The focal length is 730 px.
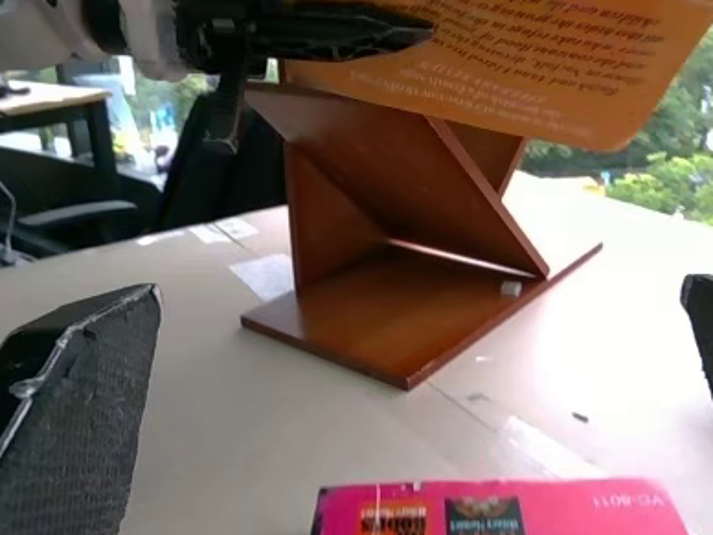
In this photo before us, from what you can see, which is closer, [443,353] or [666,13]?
[666,13]

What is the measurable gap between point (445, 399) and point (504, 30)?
0.232 meters

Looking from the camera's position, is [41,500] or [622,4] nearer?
[41,500]

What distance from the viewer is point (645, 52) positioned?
0.877 feet

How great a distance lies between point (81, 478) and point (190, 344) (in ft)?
1.482

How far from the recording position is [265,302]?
559 millimetres

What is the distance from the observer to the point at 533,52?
282mm

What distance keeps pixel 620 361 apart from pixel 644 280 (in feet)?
0.455

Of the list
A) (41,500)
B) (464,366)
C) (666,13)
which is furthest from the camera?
(464,366)

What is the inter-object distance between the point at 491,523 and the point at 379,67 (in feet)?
0.639

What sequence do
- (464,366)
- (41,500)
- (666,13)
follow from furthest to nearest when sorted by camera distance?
(464,366)
(666,13)
(41,500)

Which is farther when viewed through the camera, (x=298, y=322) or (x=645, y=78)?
(x=298, y=322)

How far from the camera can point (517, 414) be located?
0.416 m

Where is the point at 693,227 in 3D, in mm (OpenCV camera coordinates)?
(323, -39, 690)

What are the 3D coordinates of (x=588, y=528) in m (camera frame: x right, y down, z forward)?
(0.091, 0.102, 0.288)

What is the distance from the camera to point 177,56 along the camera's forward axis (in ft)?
0.936

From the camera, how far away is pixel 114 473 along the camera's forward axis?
3.30 inches

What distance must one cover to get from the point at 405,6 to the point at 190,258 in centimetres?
45.4

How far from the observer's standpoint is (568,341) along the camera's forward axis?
49.2 cm

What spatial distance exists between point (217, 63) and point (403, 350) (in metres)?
0.247

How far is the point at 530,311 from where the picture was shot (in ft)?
1.764

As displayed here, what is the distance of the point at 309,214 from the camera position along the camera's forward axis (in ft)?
1.808

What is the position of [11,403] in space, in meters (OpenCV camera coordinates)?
(-0.031, 0.012, 0.066)
